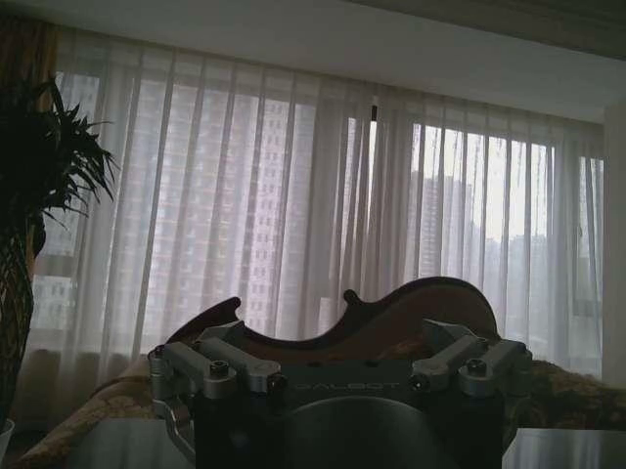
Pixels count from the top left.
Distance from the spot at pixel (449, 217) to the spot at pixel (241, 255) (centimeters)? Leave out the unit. 146.4
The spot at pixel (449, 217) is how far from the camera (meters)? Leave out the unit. 2.712
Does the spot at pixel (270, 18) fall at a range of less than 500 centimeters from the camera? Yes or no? yes
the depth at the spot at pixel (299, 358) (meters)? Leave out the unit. 1.754
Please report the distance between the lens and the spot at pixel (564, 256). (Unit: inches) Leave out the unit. 112.5
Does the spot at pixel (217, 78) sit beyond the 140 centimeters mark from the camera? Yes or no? yes
